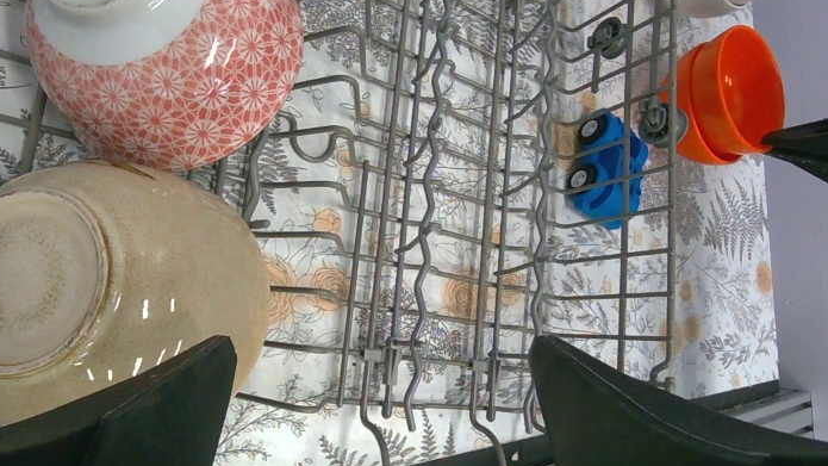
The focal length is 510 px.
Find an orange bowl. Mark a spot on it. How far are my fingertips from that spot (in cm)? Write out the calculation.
Where the fingertips would meet: at (385, 341), depth ≈ 14.9 cm
Orange bowl: at (726, 122), depth ≈ 42.3 cm
Ahead = object depth − fingertip depth = 42.3 − 14.9 = 27.4 cm
Right of the fingertips ≈ 28.0 cm
Down from the fingertips ≈ -14.7 cm
Straight-line distance = √(ahead² + right² + down²) = √(27.4² + 28.0² + (-14.7)²) = 41.8 cm
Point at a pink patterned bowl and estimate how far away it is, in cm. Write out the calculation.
Pixel: (168, 61)
Edge pixels: (38, 76), (296, 76)
Size in pixels = 296 − 38 = 258 px
Actual size ≈ 9.8 cm
Distance from the camera = focal length × actual size / size in pixels = 510 × 9.8 / 258 = 19.4 cm
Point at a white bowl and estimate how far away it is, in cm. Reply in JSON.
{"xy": [697, 8], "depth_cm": 49.0}
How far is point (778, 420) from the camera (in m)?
0.60
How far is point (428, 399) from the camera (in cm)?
34.1
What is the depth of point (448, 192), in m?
0.36
